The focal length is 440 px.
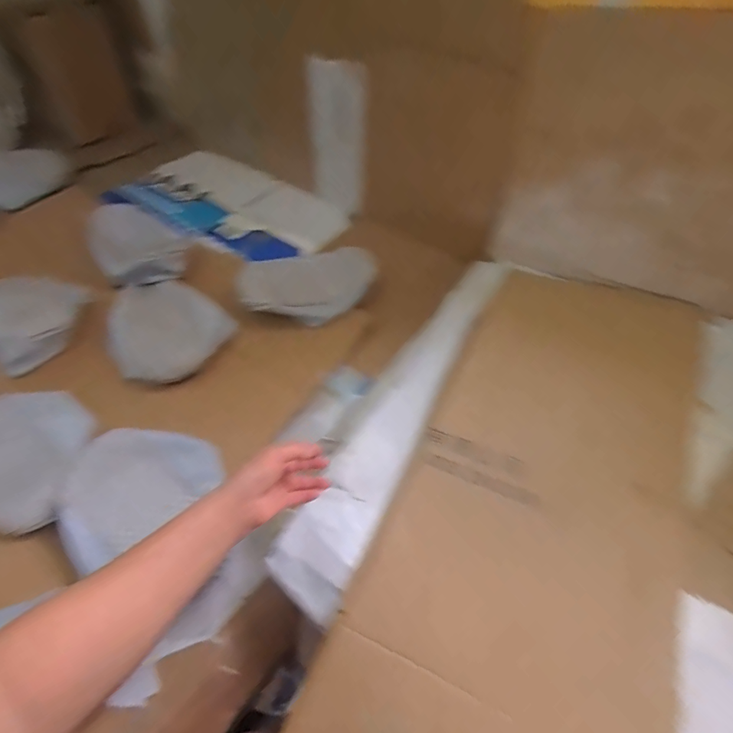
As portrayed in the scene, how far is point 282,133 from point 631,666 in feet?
4.470

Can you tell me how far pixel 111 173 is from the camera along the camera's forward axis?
157.1 centimetres

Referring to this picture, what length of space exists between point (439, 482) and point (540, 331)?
13.41 inches

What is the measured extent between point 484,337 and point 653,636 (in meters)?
0.478

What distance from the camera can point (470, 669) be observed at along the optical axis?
1.675 feet

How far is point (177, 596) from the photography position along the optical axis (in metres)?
0.396

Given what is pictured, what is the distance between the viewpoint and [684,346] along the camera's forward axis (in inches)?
28.69

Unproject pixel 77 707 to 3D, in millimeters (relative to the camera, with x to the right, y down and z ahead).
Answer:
(-217, 256, 332)

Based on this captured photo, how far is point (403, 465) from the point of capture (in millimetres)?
673

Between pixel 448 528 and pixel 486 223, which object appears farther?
pixel 486 223

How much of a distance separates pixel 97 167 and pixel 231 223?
2.117 ft

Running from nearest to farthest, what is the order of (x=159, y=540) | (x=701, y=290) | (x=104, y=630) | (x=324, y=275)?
(x=104, y=630), (x=159, y=540), (x=701, y=290), (x=324, y=275)

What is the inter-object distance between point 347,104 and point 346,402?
2.720 ft

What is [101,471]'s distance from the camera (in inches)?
28.42

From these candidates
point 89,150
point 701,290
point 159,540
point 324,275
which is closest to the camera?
point 159,540

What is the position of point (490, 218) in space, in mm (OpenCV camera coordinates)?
(264, -316, 947)

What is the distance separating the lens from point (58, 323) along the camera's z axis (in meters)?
0.885

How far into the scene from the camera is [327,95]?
117.5cm

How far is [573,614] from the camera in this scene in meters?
0.509

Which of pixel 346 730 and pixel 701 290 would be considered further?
pixel 701 290

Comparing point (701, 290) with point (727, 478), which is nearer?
point (727, 478)

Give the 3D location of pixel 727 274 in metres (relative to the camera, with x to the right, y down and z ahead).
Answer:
(0.589, -0.150, 0.723)
